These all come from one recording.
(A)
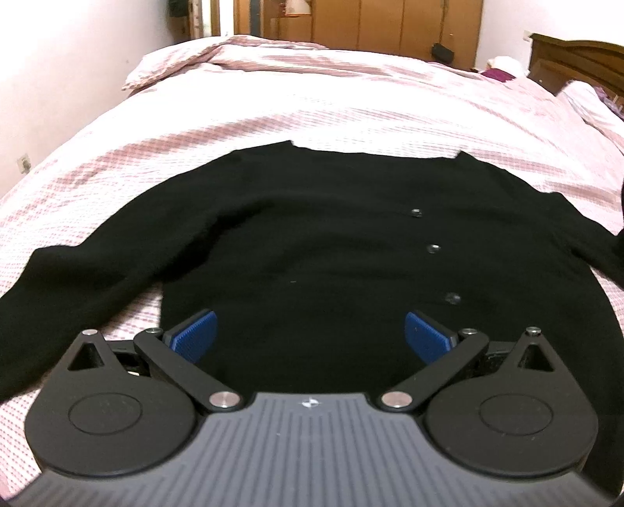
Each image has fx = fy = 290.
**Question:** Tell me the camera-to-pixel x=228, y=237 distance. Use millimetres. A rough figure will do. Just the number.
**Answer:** 248

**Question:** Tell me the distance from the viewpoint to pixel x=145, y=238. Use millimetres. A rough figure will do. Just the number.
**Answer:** 232

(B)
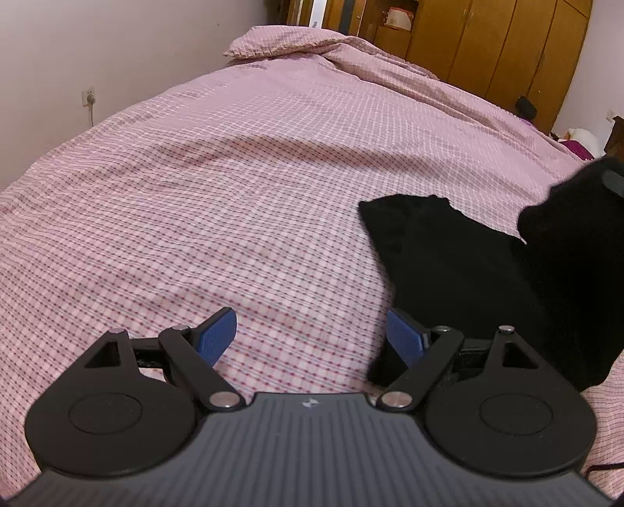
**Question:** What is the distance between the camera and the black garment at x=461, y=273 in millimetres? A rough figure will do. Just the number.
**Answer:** 257

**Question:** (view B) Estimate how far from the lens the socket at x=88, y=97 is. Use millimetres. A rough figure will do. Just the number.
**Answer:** 1002

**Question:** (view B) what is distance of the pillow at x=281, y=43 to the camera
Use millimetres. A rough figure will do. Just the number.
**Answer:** 774

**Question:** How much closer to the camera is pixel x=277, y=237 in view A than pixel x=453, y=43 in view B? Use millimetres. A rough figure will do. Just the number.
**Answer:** 1646

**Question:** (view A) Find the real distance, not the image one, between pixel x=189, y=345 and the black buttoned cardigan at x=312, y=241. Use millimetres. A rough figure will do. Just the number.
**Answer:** 155

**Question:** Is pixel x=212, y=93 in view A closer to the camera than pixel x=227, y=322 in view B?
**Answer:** No.

